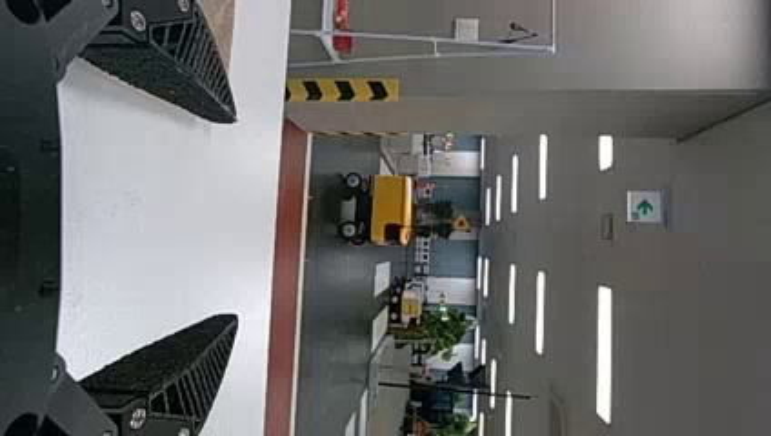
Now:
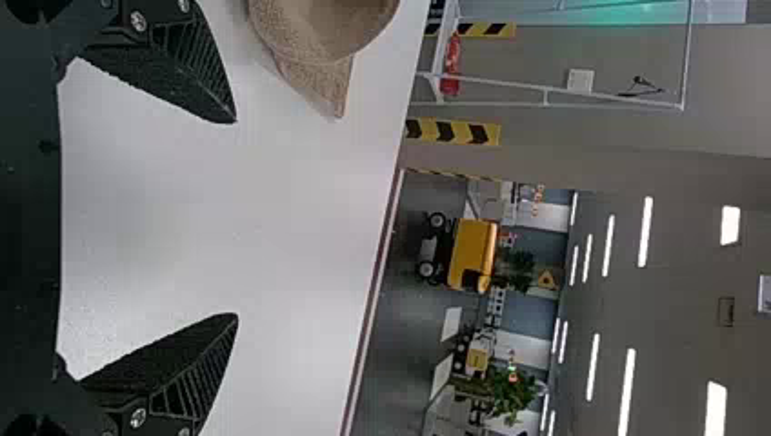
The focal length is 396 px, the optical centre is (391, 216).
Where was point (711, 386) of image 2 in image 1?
[600, 289]
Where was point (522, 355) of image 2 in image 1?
[452, 295]
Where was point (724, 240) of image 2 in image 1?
[602, 166]
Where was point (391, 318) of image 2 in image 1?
[321, 282]
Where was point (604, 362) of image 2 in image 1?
[520, 288]
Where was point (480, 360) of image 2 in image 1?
[414, 307]
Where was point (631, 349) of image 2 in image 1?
[541, 273]
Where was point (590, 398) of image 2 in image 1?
[512, 322]
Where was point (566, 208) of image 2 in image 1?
[476, 153]
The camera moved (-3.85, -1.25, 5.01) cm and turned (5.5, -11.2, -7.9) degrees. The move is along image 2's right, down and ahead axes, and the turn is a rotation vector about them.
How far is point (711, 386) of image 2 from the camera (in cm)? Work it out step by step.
Same point in image 1: (600, 289)
Lens distortion: small
Corrected for the turn = (600, 289) rotated by (-5.5, 11.2, 7.9) degrees = (702, 381)
Parallax in x = 702 - 711 = -9 px, too small to triangulate
Depth by eye ≈ 332.1 cm
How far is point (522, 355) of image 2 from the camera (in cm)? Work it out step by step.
Same point in image 1: (452, 295)
Lens distortion: small
Corrected for the turn = (452, 295) rotated by (-5.5, 11.2, 7.9) degrees = (522, 354)
Parallax in y = 354 - 355 = -1 px, too small to triangulate
Depth by eye ≈ 1479.6 cm
